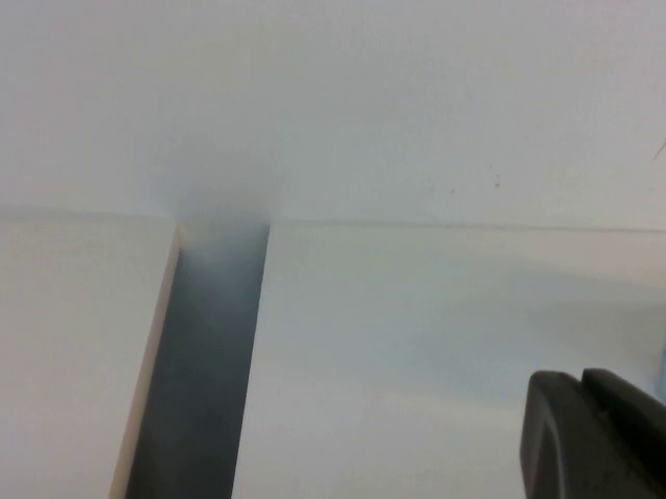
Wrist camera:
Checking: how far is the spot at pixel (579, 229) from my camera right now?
approximately 26.3in

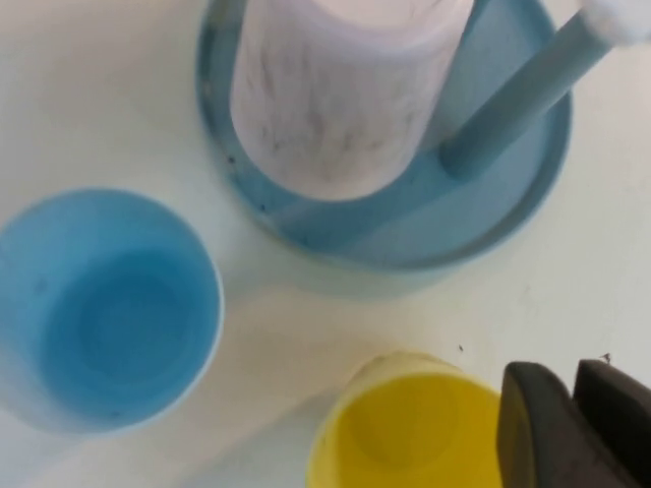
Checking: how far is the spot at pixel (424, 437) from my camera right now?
approximately 11.5in

